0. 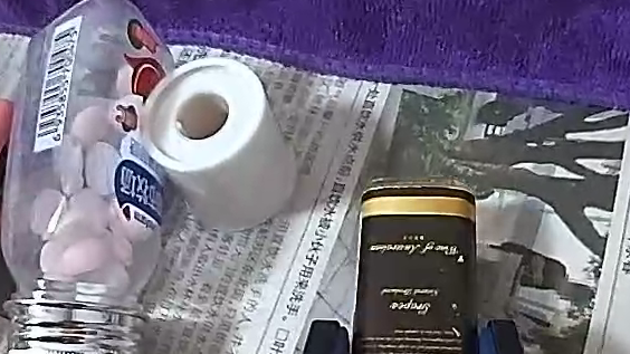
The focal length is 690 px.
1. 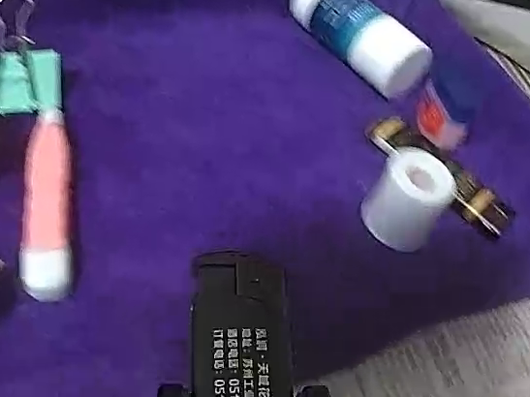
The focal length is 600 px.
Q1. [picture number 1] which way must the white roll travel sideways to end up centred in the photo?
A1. left

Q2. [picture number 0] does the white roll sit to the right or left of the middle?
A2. left

